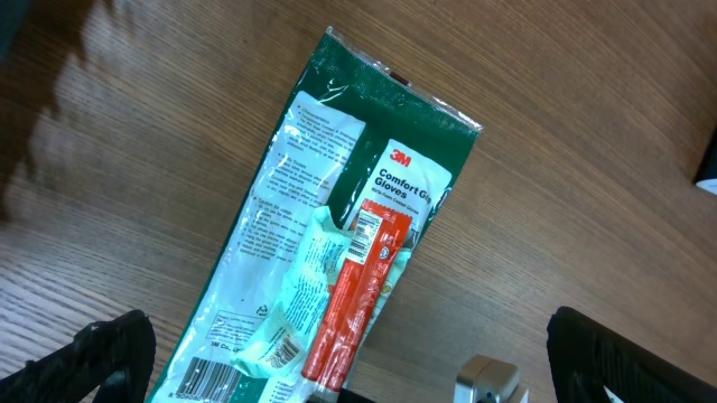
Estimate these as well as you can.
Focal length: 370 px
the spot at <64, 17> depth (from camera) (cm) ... 21.5
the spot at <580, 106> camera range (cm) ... 31.5
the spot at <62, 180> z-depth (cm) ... 22.6
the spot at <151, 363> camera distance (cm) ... 8.1
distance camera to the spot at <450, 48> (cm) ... 27.9
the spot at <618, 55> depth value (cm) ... 31.9
